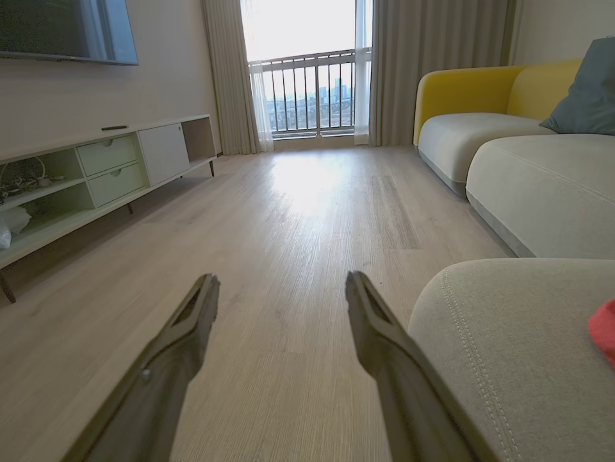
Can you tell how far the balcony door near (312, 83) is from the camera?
3486 mm.
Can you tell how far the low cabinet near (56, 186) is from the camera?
1194 mm.
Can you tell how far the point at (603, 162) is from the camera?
900 mm.
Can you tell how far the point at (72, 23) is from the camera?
1505 mm.
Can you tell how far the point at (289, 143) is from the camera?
3630 mm.
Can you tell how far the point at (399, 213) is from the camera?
1640 mm.
